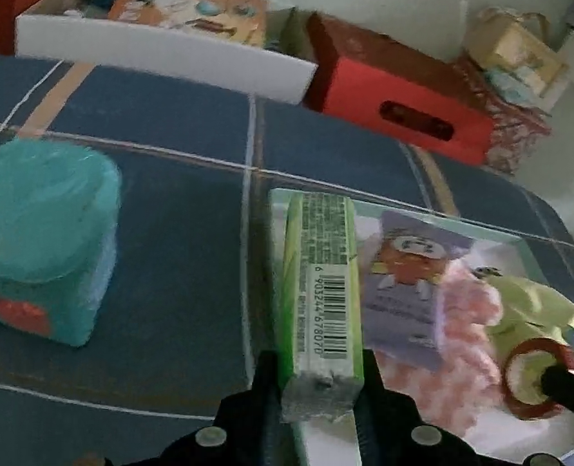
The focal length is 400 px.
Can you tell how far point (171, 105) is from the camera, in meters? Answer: Around 0.381 m.
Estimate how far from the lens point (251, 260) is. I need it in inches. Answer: Around 11.1 in.
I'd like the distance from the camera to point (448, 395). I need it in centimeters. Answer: Around 19.1 cm.
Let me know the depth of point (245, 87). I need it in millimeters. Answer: Around 491 mm.
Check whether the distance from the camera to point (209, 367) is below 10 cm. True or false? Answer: False.
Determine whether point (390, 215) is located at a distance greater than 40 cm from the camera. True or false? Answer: False.
